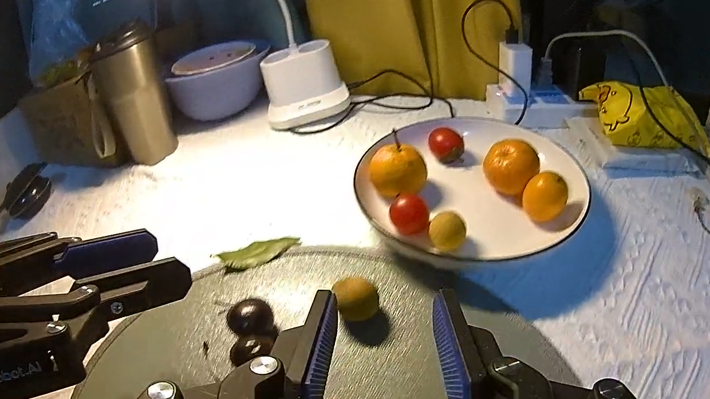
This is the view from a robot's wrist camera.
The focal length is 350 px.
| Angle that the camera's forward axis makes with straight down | 52 degrees |
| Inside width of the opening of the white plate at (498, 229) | 17.0 cm |
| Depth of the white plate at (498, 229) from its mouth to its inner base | 2.4 cm |
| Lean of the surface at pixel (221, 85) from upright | 25 degrees |
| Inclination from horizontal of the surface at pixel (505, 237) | 0 degrees |
